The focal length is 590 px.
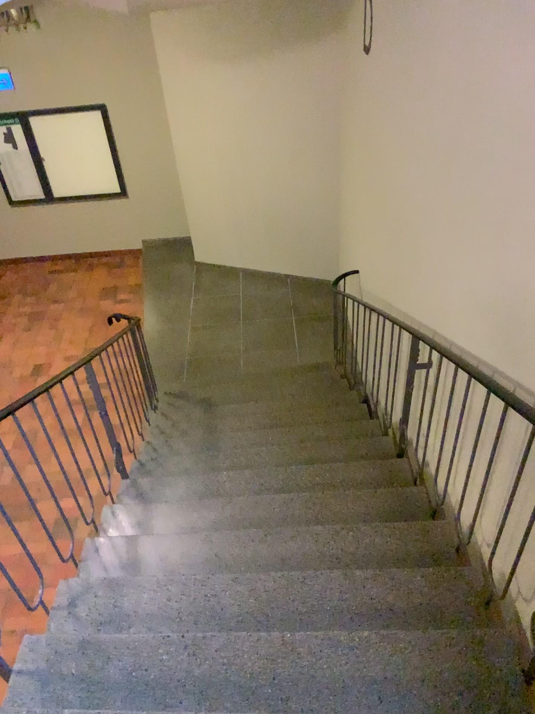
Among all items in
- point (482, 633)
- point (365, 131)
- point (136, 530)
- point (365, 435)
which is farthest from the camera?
point (365, 131)

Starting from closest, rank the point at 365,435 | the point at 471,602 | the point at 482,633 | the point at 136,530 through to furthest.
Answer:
the point at 482,633 → the point at 471,602 → the point at 136,530 → the point at 365,435

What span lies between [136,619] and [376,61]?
3553 millimetres

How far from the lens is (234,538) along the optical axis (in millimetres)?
2641

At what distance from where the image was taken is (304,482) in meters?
3.17

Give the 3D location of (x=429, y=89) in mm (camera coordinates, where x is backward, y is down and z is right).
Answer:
(-2688, -1180, 739)

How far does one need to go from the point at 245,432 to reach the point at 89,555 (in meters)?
1.63

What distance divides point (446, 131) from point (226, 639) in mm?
2149

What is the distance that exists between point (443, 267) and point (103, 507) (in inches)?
78.8

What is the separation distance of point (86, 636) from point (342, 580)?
0.96m

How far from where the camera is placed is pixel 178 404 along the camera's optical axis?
15.7 feet

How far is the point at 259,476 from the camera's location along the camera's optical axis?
3.29m

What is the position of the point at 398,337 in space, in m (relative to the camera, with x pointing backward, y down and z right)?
(-3.54, -0.07, 0.79)

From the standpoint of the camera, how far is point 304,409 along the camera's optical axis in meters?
4.38

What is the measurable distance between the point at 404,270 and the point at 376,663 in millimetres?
2195

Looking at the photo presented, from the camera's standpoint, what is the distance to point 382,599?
218 cm

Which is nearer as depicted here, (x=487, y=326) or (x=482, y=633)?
(x=482, y=633)

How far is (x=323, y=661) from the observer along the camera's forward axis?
6.12ft

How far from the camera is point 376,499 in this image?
9.55 ft

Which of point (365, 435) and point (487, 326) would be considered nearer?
point (487, 326)

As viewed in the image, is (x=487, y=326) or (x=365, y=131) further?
(x=365, y=131)

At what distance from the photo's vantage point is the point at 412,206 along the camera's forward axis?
319cm

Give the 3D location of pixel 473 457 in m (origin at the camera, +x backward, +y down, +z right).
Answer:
(-2.31, 0.42, 0.81)
